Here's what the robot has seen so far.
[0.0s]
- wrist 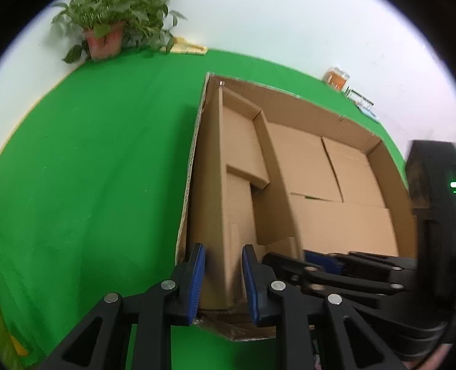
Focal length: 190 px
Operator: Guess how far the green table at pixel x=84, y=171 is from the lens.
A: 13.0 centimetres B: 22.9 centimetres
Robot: B
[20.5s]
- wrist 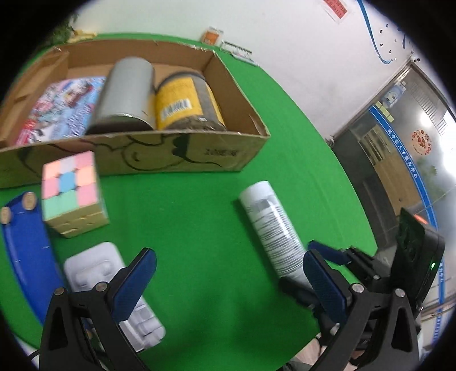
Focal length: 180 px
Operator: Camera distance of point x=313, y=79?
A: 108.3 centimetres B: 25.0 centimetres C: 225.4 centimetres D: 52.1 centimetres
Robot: A
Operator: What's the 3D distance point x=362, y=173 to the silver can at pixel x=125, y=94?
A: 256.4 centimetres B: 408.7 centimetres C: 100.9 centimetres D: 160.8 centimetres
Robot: A
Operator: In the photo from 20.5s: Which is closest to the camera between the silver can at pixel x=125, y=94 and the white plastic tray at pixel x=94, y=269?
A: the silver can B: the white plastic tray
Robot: B
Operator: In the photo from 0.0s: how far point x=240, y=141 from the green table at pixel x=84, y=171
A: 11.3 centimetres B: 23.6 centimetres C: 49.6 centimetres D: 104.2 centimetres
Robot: B
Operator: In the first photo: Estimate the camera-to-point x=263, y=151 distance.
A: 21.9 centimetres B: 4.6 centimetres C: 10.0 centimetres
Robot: A
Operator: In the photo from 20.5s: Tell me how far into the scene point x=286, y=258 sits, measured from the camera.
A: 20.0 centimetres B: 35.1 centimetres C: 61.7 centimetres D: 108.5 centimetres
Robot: A
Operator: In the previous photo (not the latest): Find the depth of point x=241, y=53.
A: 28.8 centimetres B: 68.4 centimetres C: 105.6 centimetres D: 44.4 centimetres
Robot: B
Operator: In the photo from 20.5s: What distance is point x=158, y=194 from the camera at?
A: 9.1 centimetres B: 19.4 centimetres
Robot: B
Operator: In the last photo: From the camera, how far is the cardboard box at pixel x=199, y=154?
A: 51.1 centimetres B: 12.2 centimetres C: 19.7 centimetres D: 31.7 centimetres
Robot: C
